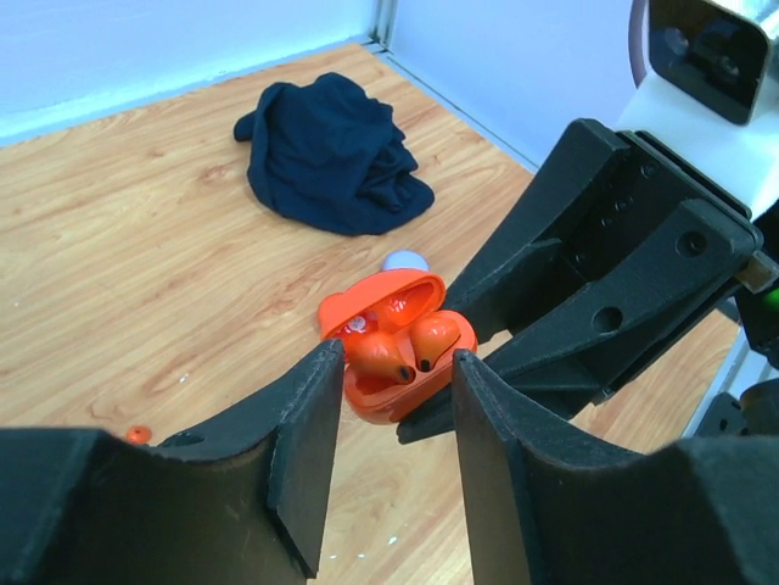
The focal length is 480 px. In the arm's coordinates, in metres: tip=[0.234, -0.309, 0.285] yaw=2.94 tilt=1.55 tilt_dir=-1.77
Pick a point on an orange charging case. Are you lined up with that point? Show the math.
Orange charging case: at (387, 299)
Where the gripper would land if lowered vertically: (393, 358)
Error right in the image: about -0.004 m
Error up in the image: about 0.018 m
Image right, in the arm's axes = (cos(yaw), sin(yaw)) = (cos(2.94), sin(2.94)) = (-0.980, 0.200)
Image up, in the arm's axes = (-sin(yaw), cos(yaw)) = (-0.200, -0.980)
Move = error right * image right + error up * image up = -0.004 * (-0.980, 0.200) + 0.018 * (-0.200, -0.980) = (0.000, -0.018) m
New position = tip + move = (0.234, -0.309) + (0.000, -0.018) = (0.234, -0.327) m
Distance to move = sqrt(0.000^2 + (-0.018)^2) = 0.018 m
Lined up (within 0.02 m)? 0.018 < 0.02, so yes
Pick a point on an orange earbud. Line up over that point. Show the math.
Orange earbud: at (436, 332)
Where the gripper would land if lowered vertically: (393, 358)
Error right in the image: about 0.013 m
Error up in the image: about 0.009 m
Image right, in the arm's axes = (cos(yaw), sin(yaw)) = (cos(2.94), sin(2.94)) = (-0.980, 0.200)
Image up, in the arm's axes = (-sin(yaw), cos(yaw)) = (-0.200, -0.980)
Move = error right * image right + error up * image up = 0.013 * (-0.980, 0.200) + 0.009 * (-0.200, -0.980) = (-0.015, -0.006) m
New position = tip + move = (0.234, -0.309) + (-0.015, -0.006) = (0.219, -0.315) m
Distance to move = sqrt((-0.015)^2 + (-0.006)^2) = 0.016 m
Lined up already (within 0.02 m)? 0.016 < 0.02, so yes
